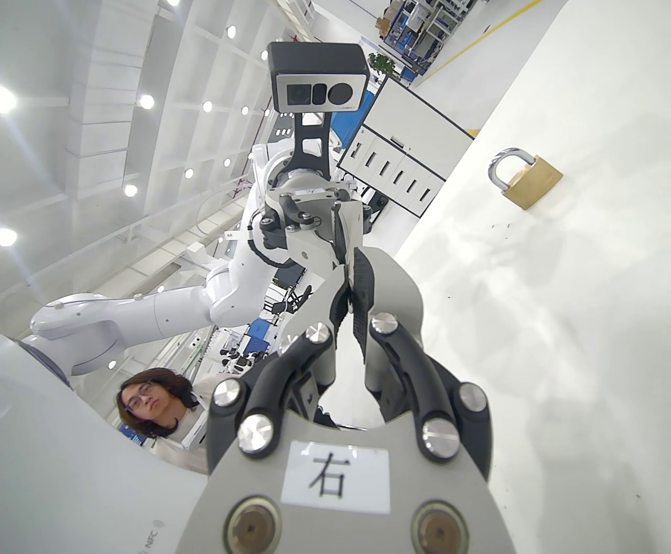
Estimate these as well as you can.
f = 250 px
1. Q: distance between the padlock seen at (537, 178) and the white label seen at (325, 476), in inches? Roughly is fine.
12 inches.
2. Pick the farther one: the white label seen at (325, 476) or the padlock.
The padlock.
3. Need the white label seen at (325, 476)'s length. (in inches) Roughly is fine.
1 inch.
